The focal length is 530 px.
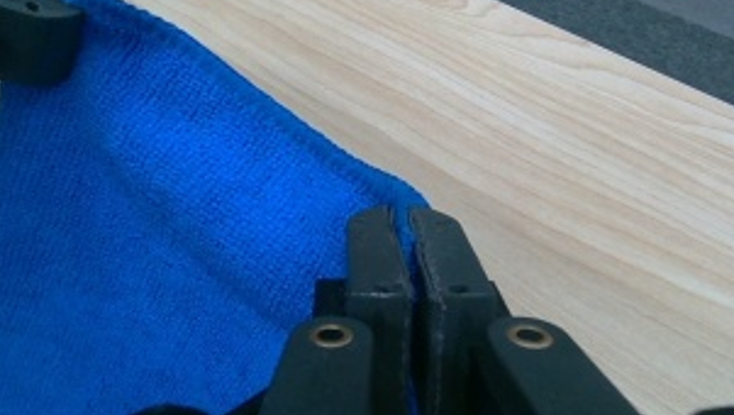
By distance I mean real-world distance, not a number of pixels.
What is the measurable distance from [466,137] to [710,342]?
0.134 meters

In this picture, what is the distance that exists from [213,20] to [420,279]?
281 mm

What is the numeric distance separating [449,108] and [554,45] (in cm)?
7.8

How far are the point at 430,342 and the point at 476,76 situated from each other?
23.6 centimetres

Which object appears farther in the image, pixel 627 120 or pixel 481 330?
pixel 627 120

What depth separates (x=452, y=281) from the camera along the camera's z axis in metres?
0.076

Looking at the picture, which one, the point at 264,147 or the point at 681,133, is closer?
the point at 264,147

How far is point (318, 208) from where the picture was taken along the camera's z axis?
0.348 feet

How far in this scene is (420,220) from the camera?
94 millimetres

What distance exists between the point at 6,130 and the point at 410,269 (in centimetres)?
12.8

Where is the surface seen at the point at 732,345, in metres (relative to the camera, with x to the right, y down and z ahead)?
(0.142, 0.054, 0.208)

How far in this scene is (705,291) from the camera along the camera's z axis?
0.724 ft

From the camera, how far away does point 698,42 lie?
3.746 feet

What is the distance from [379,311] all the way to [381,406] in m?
0.014

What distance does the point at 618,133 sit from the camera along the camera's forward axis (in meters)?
0.266

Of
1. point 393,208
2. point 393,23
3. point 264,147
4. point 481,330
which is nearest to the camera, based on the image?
point 481,330

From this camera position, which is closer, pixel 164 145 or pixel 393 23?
pixel 164 145

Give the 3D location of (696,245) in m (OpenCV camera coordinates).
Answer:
(0.142, 0.016, 0.232)

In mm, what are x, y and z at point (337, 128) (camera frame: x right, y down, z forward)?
(-15, -40, 269)

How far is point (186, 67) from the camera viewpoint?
0.133 metres

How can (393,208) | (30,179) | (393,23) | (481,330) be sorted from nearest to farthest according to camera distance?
(481,330) < (393,208) < (30,179) < (393,23)

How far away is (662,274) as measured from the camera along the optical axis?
225mm

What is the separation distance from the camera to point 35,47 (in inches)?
4.95
